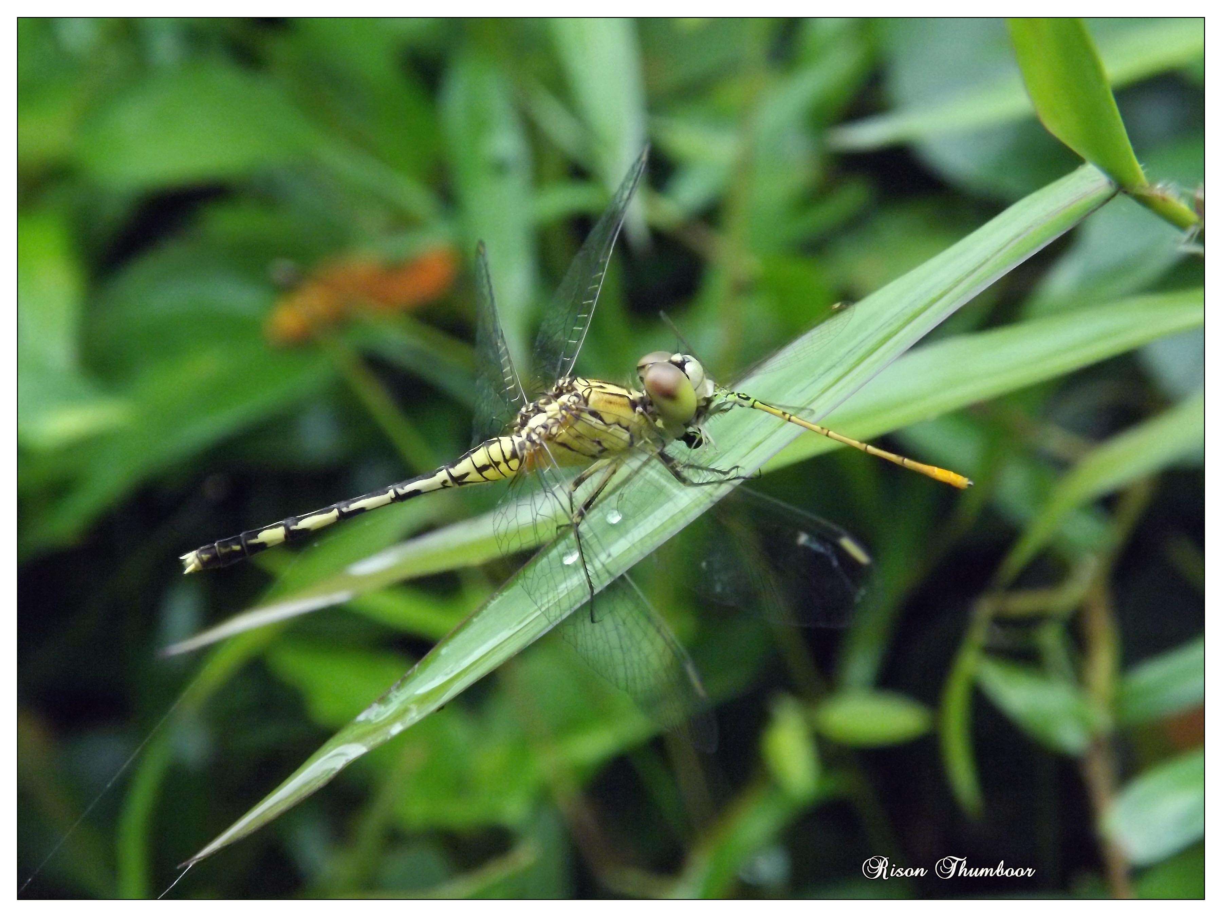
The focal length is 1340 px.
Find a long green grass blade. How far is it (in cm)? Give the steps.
Position in the image: (864, 415)
Edges: (175, 649), (1201, 297)
Size in the image = sqrt((1201 - 175)**2 + (649 - 297)**2) = 1085 px
Actual size ~ 7.3 cm
Distance from the camera = focal length * actual size / size in the image = 1340 * 7.3 / 1085 = 9.0 cm
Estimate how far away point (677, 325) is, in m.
0.13
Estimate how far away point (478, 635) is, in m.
0.08
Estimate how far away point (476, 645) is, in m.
0.08
